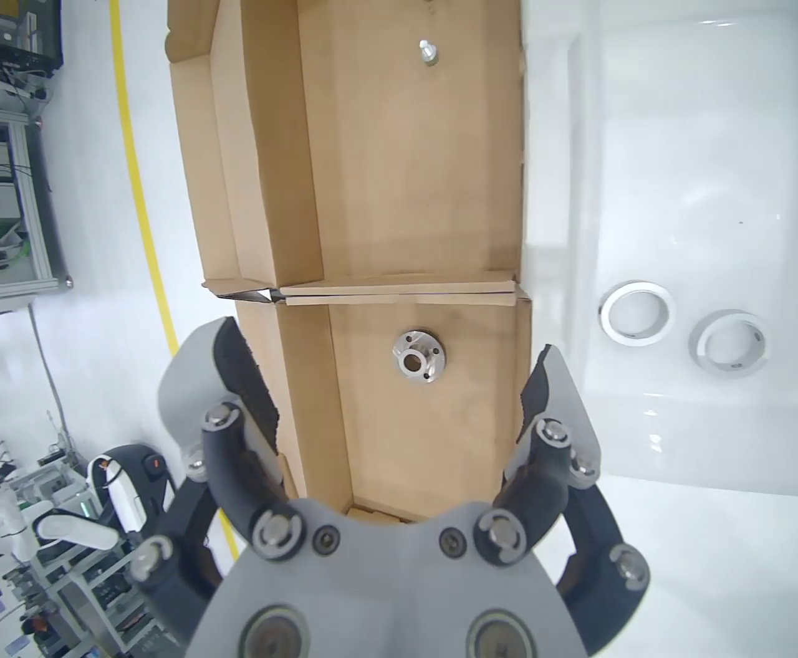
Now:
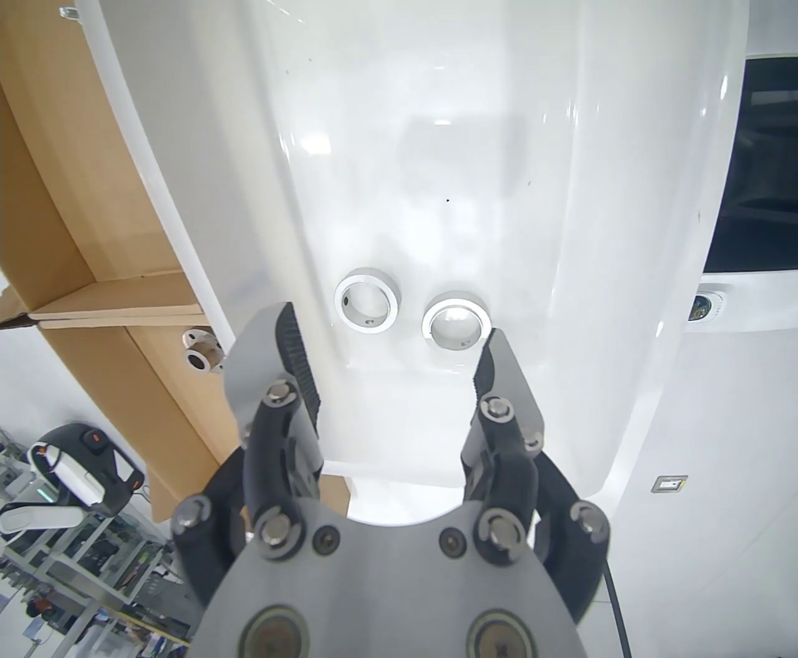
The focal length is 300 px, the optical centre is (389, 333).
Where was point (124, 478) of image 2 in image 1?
[166, 512]
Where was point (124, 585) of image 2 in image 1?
[124, 629]
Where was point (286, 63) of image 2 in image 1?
[613, 107]
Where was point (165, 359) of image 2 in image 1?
[357, 363]
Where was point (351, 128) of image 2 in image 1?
[661, 158]
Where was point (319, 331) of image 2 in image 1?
[560, 345]
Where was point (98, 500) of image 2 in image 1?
[137, 528]
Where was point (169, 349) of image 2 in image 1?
[368, 352]
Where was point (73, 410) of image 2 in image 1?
[144, 431]
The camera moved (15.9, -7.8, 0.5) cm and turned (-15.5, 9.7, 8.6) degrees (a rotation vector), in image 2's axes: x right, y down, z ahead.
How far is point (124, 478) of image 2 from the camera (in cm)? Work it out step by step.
Same point in image 1: (166, 512)
Lens distortion: too large to triangulate
Estimated depth ~ 208.5 cm
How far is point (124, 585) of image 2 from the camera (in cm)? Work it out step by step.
Same point in image 1: (124, 629)
Lens distortion: too large to triangulate
Estimated depth ~ 284.0 cm
